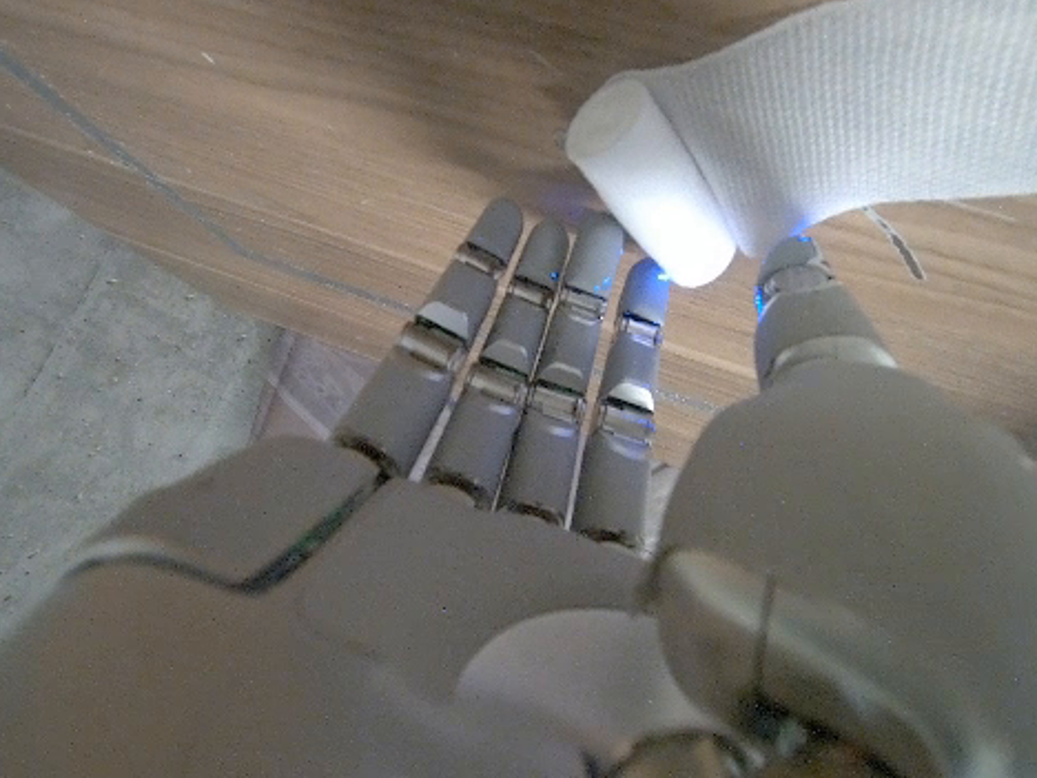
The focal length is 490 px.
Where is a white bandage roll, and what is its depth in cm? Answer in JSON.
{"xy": [625, 147], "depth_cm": 11.6}
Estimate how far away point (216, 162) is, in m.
0.24
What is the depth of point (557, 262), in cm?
13.9
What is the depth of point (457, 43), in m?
0.13
